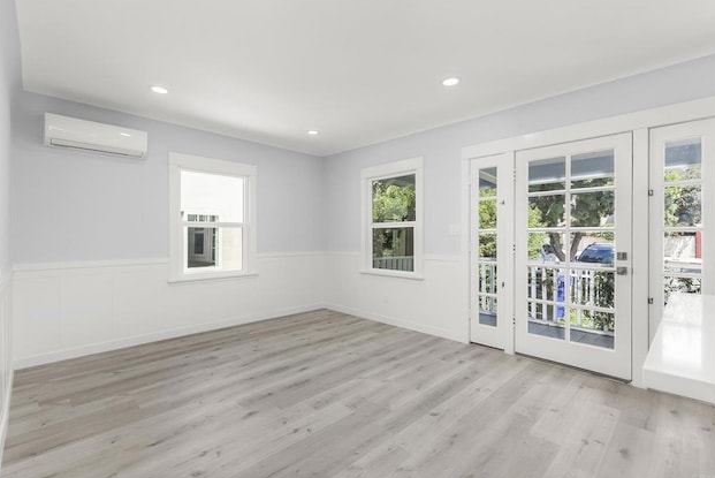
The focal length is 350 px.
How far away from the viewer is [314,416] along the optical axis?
93.8 inches

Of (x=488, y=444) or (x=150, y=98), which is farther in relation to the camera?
(x=150, y=98)

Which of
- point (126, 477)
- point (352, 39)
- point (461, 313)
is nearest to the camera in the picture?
point (126, 477)

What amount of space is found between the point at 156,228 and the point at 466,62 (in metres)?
3.65

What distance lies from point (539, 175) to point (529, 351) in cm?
175

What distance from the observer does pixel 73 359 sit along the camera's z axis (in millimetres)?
3433

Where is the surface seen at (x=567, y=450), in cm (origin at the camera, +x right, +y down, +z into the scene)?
(119, 121, 199)

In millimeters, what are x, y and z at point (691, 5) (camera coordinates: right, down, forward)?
(1944, -1362, 2022)

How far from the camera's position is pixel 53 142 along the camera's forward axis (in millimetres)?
3239

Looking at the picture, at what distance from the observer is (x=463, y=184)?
396cm

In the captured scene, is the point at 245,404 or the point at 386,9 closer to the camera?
the point at 386,9

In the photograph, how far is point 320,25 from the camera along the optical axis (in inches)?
88.5

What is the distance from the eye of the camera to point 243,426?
7.42ft

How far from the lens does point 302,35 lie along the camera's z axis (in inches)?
92.6

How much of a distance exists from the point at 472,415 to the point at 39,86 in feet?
14.8

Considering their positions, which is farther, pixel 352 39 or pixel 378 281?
pixel 378 281

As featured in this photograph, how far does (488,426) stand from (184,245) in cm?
377

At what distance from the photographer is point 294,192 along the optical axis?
5.44m

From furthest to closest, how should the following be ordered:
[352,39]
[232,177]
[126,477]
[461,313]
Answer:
[232,177]
[461,313]
[352,39]
[126,477]

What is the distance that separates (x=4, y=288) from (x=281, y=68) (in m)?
2.39

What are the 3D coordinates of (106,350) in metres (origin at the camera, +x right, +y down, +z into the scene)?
(-2.61, 1.16, 3.67)

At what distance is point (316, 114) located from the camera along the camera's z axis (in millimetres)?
3884

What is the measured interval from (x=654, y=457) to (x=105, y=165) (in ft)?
16.4
